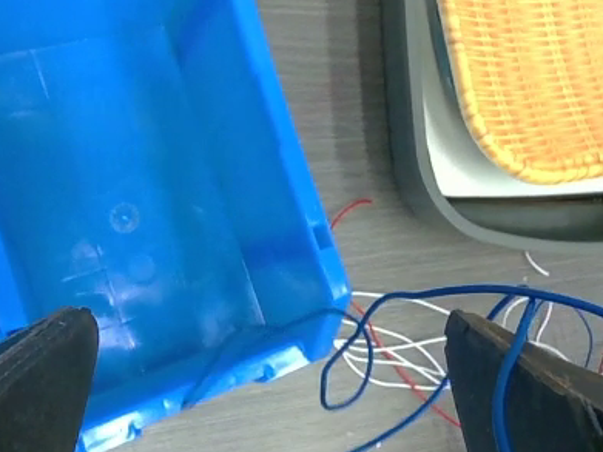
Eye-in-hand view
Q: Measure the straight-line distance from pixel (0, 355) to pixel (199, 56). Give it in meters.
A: Approx. 0.271 meters.
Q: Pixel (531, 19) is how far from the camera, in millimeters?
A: Approx. 424 millimeters.
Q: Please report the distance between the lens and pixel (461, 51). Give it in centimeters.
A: Approx. 37.6 centimeters.
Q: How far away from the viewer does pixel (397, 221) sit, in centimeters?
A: Approx. 43.4 centimeters.
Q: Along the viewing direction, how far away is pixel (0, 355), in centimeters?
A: Approx. 10.3 centimeters.
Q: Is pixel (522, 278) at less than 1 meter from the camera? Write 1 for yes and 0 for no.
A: 1
